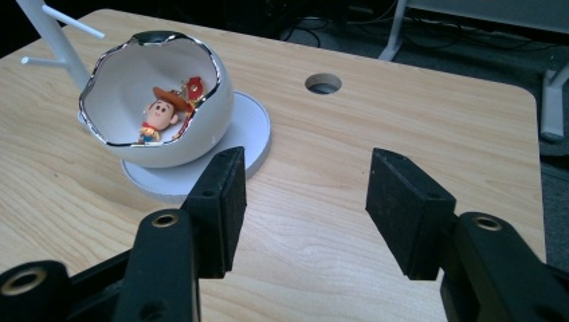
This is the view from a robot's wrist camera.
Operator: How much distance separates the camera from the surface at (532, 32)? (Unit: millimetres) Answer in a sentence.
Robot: The distance between the lens and the surface at (532, 32) is 1582 millimetres.
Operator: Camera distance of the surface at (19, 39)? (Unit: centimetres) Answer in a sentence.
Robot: From where the picture was taken, the surface at (19, 39) is about 69.4 centimetres away.
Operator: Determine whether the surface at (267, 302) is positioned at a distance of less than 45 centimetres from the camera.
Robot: Yes.
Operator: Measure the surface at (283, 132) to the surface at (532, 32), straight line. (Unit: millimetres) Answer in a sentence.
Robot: The 3D distance between the surface at (283, 132) and the surface at (532, 32) comes to 1952 millimetres.
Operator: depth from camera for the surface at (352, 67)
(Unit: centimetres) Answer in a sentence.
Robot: Measured from the camera, the surface at (352, 67) is 41.9 centimetres away.
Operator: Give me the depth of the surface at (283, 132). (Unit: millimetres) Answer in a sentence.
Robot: Looking through the camera, the surface at (283, 132) is about 342 millimetres away.
